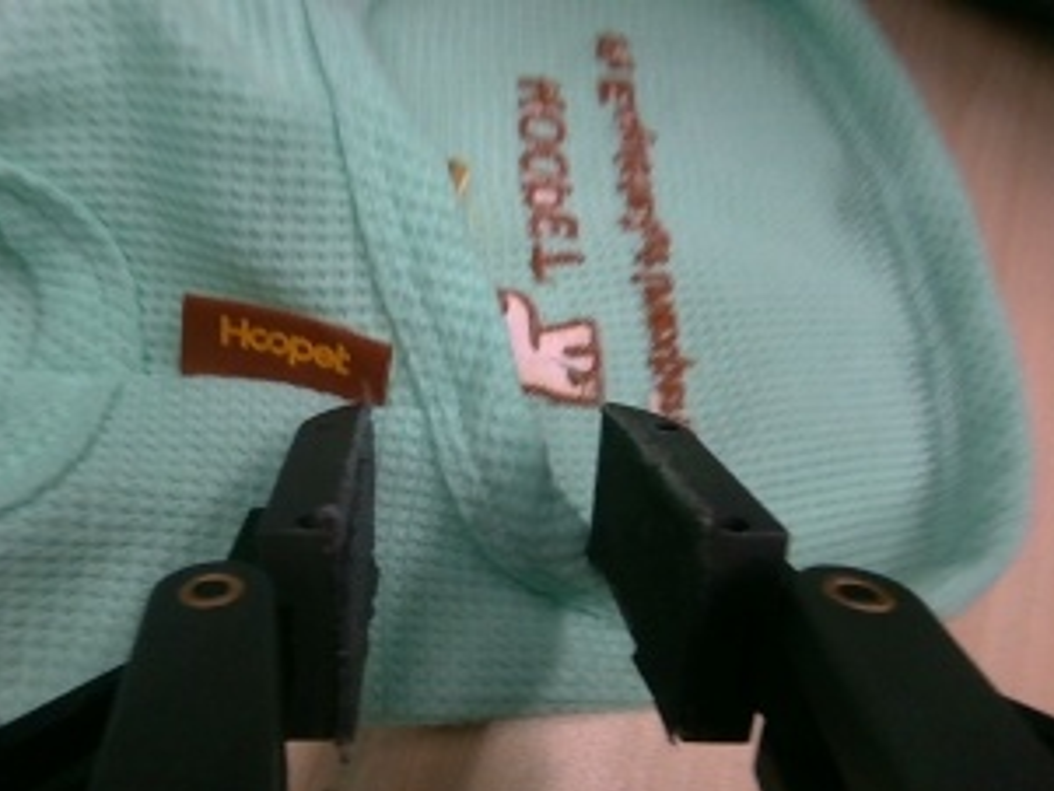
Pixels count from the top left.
the brown label long side	2.7 cm.
the brown label depth from viewpoint	10.0 cm.
